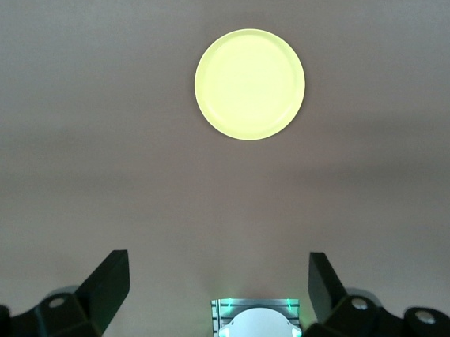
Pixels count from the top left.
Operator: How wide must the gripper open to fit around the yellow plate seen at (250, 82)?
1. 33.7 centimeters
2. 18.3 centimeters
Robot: 2
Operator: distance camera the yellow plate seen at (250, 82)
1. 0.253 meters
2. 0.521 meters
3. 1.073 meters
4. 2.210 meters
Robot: 2
